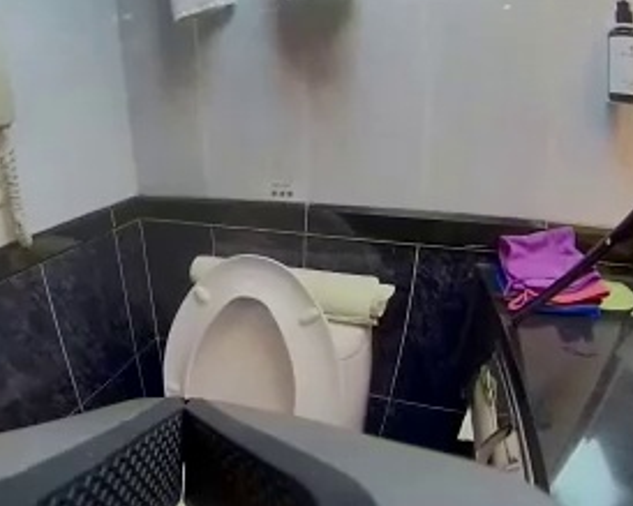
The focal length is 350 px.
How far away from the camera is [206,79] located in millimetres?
679

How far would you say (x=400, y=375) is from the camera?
0.85 m

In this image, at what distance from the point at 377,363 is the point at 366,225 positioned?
337 mm

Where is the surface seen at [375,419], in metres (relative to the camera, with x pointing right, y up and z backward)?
(0.169, -0.426, -0.913)

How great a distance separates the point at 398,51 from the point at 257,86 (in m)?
0.28

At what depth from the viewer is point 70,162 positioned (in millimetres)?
593

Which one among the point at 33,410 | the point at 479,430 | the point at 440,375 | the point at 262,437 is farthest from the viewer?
the point at 440,375

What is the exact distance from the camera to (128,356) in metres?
0.87

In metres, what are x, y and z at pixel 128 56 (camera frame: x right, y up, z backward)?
(-0.429, 0.488, -0.684)

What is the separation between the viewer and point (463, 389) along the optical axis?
82.1 centimetres

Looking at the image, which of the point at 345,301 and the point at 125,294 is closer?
the point at 345,301

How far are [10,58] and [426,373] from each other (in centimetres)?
109.4

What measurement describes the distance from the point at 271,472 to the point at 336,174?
2.191 feet

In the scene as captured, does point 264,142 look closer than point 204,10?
No

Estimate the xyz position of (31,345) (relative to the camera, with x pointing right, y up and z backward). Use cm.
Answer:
(-56.4, -20.9, -54.5)

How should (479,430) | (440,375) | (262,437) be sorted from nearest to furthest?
1. (262,437)
2. (479,430)
3. (440,375)

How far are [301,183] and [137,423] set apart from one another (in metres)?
0.68

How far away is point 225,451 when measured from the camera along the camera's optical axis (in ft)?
0.29

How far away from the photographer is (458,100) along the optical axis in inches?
24.10

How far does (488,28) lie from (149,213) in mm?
852

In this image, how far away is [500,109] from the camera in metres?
0.60

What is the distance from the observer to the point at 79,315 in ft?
2.21

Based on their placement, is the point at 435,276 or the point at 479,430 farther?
the point at 435,276
